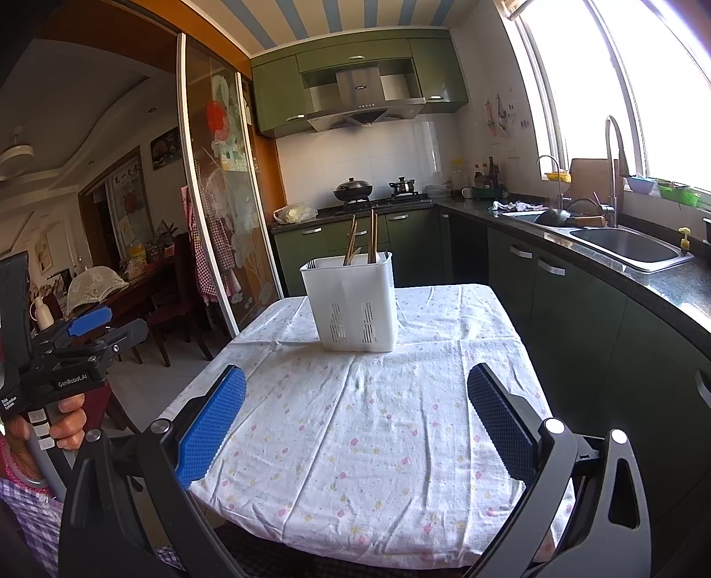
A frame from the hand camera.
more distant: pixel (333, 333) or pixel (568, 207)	Pixel (568, 207)
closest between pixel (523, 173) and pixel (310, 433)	Pixel (310, 433)
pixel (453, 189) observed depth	91.4 inches
